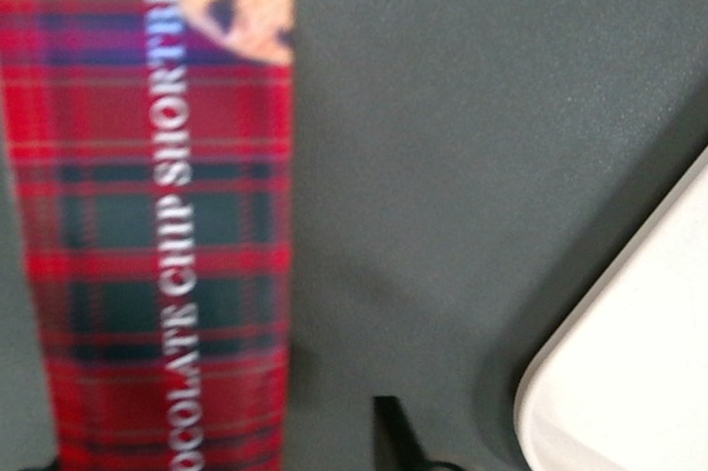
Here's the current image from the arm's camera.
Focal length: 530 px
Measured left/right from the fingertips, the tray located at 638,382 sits 13.1cm right.
